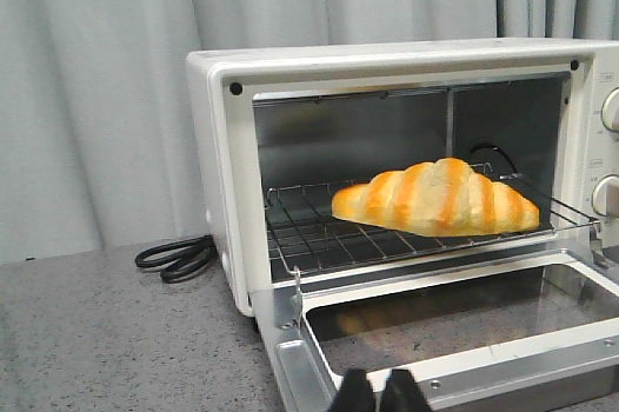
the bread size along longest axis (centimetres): 14
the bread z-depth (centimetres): 41
